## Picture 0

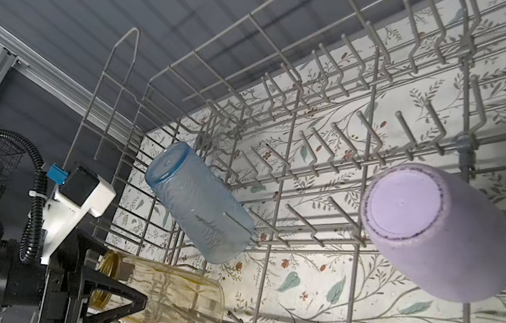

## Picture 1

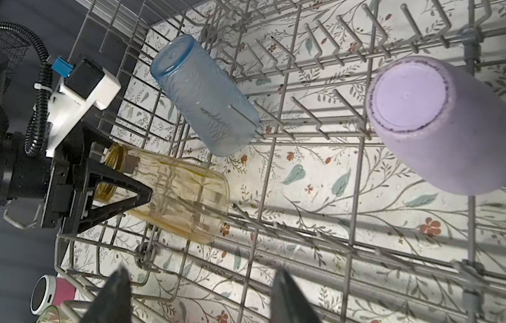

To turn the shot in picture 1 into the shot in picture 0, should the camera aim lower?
No.
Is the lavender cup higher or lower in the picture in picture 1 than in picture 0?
Higher.
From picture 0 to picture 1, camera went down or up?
Down.
